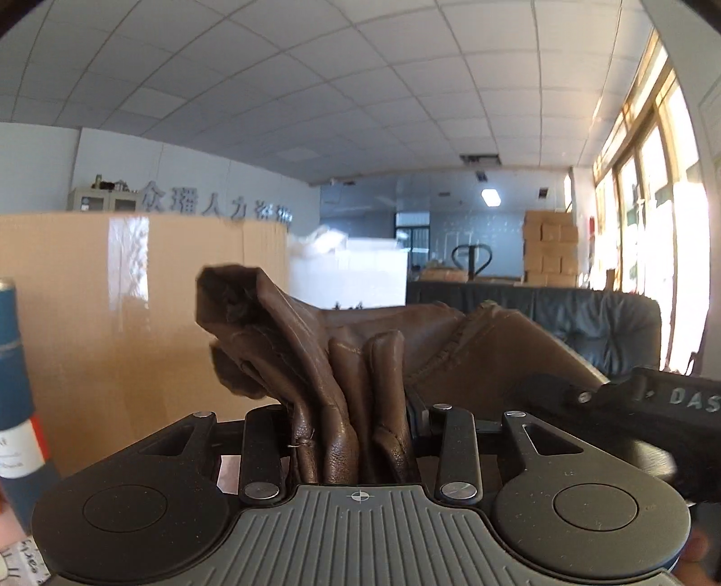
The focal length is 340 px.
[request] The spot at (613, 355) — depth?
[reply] about 107.0 centimeters
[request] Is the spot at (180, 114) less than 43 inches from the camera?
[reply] no
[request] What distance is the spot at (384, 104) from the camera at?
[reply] about 286.0 centimeters
